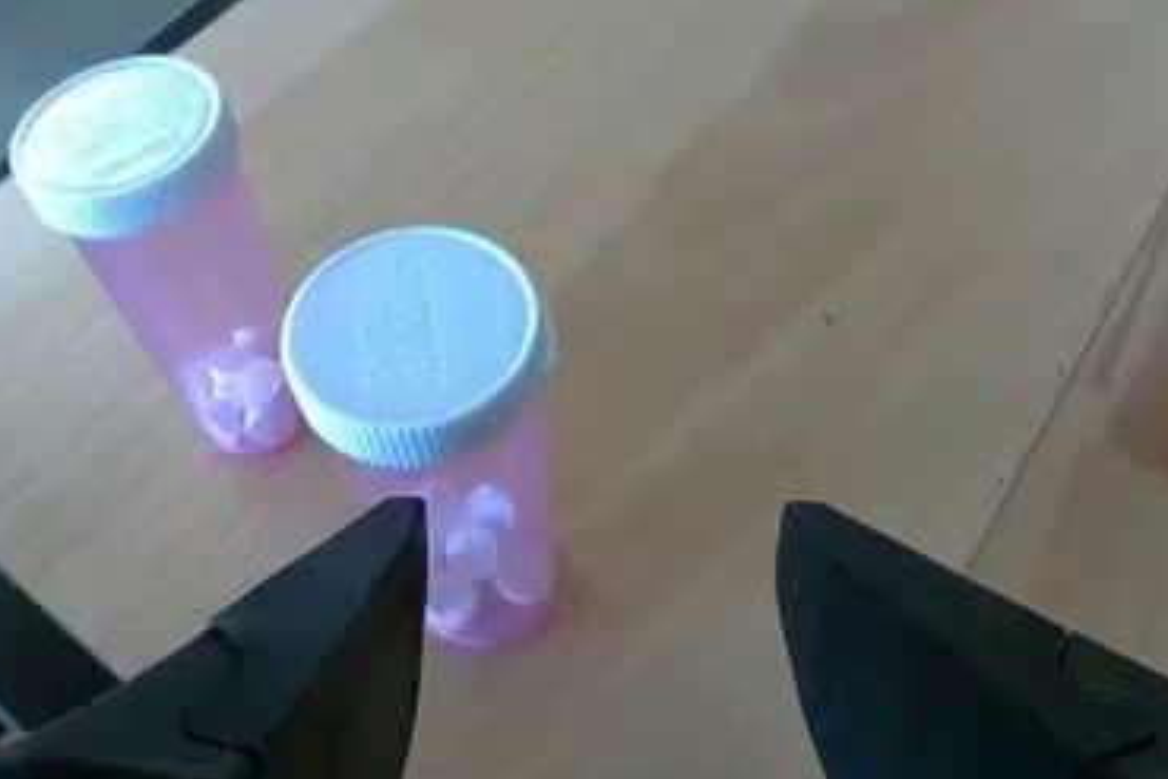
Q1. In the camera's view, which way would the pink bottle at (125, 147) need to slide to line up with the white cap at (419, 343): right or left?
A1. right

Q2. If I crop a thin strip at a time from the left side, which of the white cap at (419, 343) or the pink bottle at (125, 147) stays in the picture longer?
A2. the white cap

